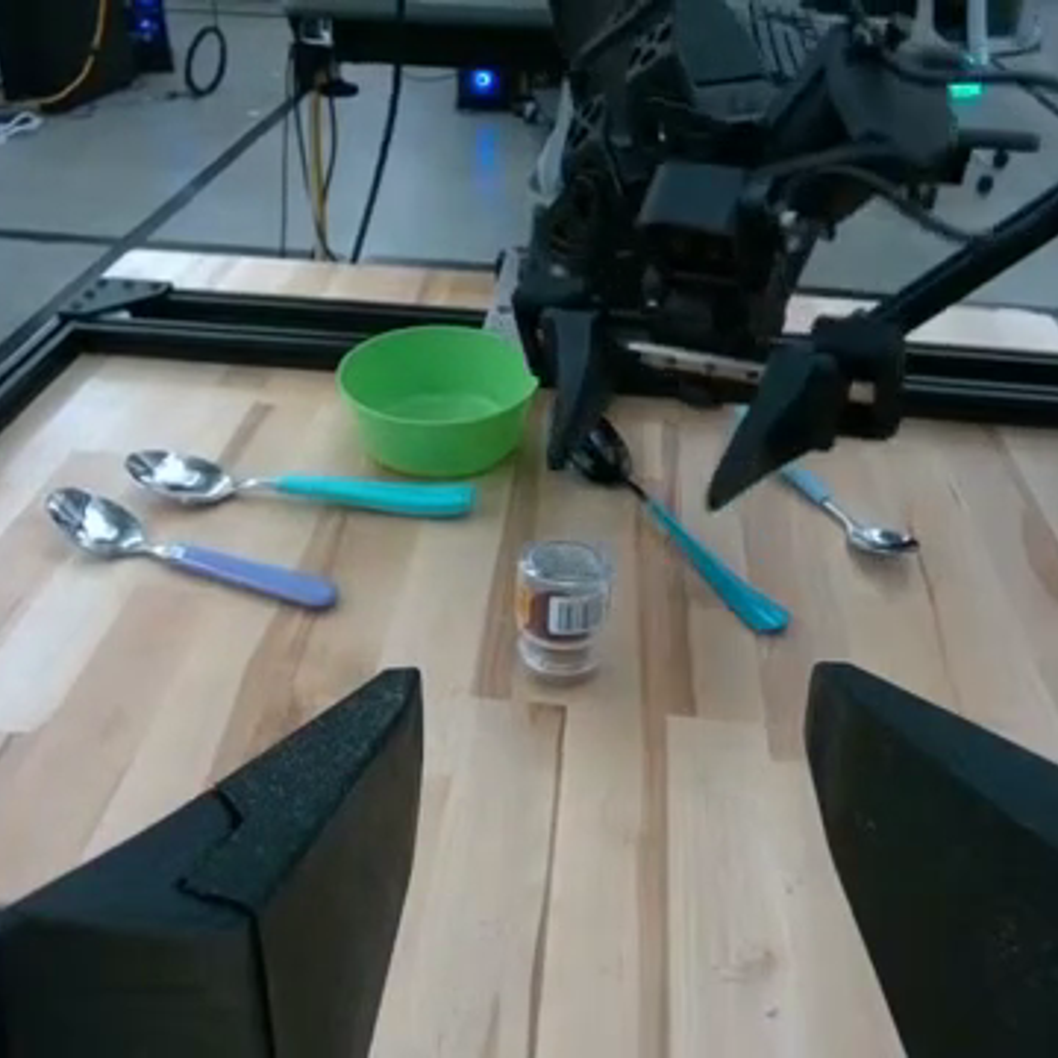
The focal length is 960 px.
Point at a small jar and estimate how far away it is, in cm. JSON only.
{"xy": [565, 577], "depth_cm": 40.3}
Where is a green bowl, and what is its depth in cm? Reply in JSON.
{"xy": [436, 380], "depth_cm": 60.3}
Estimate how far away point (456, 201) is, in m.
3.417
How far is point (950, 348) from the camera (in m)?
0.659
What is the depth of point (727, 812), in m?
0.380
